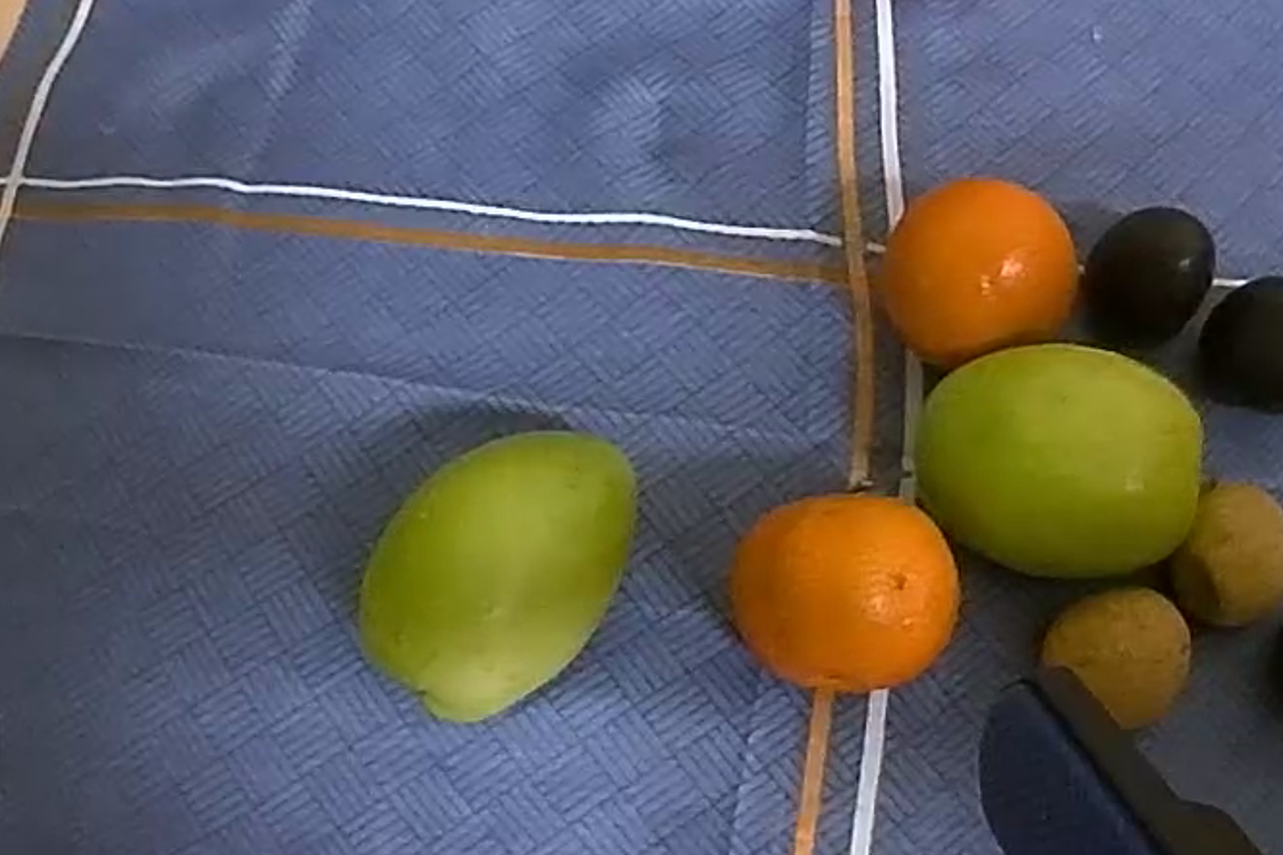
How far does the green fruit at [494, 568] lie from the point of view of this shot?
17.6 cm
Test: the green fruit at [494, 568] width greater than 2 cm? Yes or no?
yes
